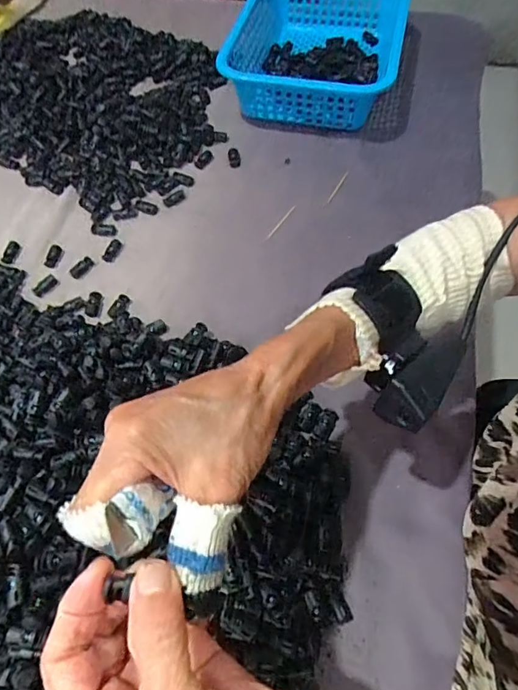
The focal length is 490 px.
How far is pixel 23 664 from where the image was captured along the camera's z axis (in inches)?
12.31

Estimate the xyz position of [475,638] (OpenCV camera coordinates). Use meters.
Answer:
(0.149, 0.203, 0.342)

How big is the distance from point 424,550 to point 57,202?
1.779 ft

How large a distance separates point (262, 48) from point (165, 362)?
57.8 centimetres

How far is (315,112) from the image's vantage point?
2.055 ft

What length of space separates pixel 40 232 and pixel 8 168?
14.0 centimetres

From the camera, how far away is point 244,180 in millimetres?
605

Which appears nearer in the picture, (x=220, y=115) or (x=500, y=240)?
(x=500, y=240)

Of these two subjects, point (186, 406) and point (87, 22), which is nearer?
point (186, 406)

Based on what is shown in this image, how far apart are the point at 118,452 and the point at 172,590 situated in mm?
58

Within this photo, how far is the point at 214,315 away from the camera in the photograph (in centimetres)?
50.6

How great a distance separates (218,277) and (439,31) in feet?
2.104

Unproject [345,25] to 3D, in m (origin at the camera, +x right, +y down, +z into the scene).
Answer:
(0.134, -0.497, 0.749)

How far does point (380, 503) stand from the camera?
0.398 meters

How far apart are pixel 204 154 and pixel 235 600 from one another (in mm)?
507

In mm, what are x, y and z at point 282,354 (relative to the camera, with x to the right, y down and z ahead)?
(12, 5, 245)

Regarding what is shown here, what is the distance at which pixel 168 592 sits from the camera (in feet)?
0.616

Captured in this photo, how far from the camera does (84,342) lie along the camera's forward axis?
45.6 centimetres

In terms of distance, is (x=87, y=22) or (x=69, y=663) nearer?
(x=69, y=663)

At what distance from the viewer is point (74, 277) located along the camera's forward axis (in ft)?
1.736

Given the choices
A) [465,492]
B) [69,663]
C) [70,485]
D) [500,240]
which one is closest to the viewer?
[69,663]

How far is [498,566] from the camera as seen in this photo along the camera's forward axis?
0.316 m

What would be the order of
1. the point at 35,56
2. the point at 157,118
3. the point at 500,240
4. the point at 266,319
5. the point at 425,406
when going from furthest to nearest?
the point at 35,56 > the point at 157,118 > the point at 266,319 > the point at 500,240 > the point at 425,406
